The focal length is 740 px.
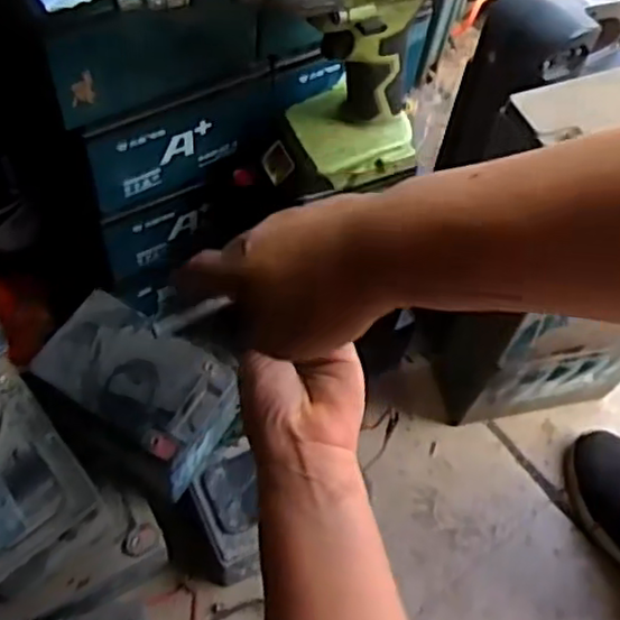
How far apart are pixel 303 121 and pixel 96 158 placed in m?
0.15

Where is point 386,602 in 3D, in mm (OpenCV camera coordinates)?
(36, 142, 384)

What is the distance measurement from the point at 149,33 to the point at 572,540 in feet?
2.05

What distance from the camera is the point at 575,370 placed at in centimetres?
72.8

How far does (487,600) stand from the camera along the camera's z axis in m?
0.74

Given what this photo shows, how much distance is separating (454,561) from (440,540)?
0.02 metres

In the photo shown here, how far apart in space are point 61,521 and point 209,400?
0.471 feet

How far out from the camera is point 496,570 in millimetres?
755

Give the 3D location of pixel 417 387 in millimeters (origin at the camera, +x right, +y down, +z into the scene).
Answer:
(117, 83, 847)

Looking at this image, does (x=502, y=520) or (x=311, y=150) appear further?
(x=502, y=520)

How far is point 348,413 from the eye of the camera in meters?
0.45

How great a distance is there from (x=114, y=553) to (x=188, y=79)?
0.40 m

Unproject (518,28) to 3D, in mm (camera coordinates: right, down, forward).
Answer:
(186, -253, 661)

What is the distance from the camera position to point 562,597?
749mm

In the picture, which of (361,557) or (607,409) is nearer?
(361,557)

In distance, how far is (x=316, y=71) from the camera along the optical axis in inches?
22.70

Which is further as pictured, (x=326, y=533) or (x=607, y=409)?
(x=607, y=409)

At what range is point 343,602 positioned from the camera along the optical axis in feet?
1.24

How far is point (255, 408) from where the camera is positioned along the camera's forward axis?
453 millimetres

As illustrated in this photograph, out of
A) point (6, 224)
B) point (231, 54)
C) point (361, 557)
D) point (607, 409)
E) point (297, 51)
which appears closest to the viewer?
point (361, 557)

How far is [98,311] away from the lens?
0.62 metres

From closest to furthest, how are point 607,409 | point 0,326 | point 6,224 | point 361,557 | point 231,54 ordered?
point 361,557 < point 231,54 < point 6,224 < point 0,326 < point 607,409

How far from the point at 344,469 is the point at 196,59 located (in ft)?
0.94
